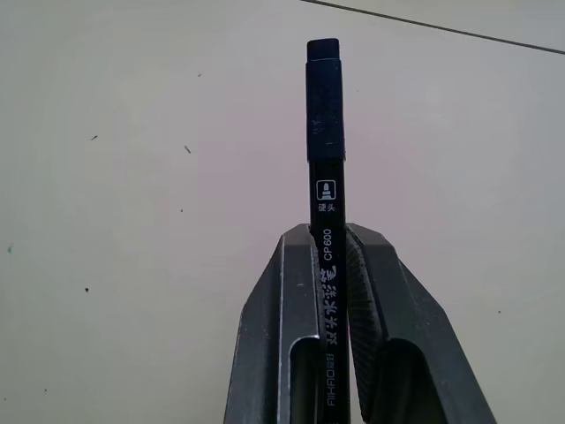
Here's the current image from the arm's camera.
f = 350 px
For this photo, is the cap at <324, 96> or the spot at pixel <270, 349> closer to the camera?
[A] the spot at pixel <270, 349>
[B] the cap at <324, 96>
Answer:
A
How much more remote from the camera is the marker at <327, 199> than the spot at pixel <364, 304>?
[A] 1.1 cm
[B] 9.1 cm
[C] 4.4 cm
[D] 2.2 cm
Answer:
D
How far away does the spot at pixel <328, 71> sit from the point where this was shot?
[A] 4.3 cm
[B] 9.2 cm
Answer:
B
